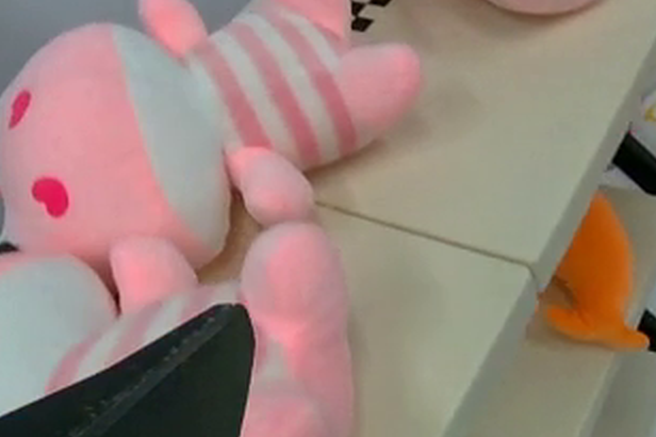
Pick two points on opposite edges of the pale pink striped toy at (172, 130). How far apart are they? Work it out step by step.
Actual size ≈ 16.0 cm
Endpoints: (4, 217), (347, 41)
Size in the image = √((347 − 4)² + (217 − 41)²) = 386 px
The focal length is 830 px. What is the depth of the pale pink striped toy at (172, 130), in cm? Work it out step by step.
Distance from the camera = focal length × actual size ÷ size in the image = 830 × 16.0 ÷ 386 = 34.4 cm
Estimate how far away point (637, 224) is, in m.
0.599
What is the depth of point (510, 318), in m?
0.325
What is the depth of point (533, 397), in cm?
52.3
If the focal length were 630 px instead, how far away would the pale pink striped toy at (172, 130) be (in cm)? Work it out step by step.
Distance from the camera = focal length × actual size ÷ size in the image = 630 × 16.0 ÷ 386 = 26.1 cm
